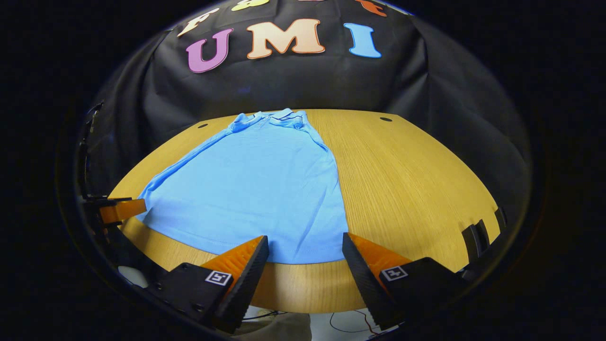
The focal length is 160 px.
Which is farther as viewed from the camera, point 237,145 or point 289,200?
point 237,145

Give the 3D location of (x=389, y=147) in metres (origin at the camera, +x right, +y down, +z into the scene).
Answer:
(0.216, -0.079, 0.333)

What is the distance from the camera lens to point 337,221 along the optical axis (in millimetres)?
175

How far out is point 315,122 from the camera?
479 millimetres

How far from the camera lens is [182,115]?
23.77 inches

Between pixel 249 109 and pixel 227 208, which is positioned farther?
pixel 249 109

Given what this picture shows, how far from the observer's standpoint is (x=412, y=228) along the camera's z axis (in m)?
0.15

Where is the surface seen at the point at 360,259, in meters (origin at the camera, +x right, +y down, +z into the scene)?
(0.044, 0.075, 0.095)

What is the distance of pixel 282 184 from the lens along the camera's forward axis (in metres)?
0.23

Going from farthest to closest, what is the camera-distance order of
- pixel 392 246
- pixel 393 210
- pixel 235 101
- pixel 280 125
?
pixel 235 101
pixel 280 125
pixel 393 210
pixel 392 246

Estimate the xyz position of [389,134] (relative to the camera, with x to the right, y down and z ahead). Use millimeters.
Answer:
(267, -142, 403)

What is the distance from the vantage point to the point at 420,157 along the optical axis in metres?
0.29

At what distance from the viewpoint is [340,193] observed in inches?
8.41

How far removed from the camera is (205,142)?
372mm

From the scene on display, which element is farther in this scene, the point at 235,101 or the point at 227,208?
the point at 235,101

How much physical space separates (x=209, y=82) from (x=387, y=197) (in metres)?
0.90

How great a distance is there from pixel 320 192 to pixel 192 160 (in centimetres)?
32.7

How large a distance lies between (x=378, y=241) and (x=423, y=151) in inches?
13.50

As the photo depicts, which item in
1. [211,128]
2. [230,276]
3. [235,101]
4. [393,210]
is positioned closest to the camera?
[230,276]

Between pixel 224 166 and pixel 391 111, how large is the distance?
32.92 inches

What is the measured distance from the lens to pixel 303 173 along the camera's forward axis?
0.837 ft

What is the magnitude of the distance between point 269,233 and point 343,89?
727 mm

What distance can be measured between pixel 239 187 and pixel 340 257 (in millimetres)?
189
